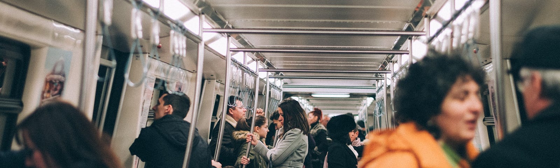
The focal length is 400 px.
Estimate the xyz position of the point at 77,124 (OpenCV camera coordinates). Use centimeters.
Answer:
(-79, 16, 156)

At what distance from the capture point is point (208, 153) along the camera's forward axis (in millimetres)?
3350

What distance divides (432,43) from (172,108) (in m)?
2.03

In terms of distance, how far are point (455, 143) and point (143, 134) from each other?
223 cm

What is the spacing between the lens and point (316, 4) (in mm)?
3396

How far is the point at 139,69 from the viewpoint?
168 inches

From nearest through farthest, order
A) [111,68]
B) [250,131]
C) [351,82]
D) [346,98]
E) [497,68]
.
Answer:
[497,68] < [111,68] < [250,131] < [351,82] < [346,98]

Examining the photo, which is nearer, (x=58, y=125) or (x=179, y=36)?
(x=58, y=125)

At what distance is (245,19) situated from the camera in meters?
3.97

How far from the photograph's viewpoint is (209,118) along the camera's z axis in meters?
6.99

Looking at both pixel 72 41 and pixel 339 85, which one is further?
pixel 339 85

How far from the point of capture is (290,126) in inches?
151

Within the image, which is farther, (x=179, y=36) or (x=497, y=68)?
(x=179, y=36)

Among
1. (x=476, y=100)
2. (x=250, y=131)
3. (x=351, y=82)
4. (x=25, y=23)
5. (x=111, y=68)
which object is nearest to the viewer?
(x=476, y=100)

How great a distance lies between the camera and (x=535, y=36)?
3.44ft

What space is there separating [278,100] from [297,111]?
169 inches

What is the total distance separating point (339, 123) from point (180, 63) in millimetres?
1583

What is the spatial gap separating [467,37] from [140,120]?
3.39 m

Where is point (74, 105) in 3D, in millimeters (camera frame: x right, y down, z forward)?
(-823, 88, 1603)

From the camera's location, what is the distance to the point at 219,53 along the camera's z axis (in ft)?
16.1

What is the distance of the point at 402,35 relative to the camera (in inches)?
126

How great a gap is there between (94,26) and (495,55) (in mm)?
1874

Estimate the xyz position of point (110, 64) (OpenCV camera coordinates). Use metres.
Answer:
(-1.69, -0.20, 3.98)
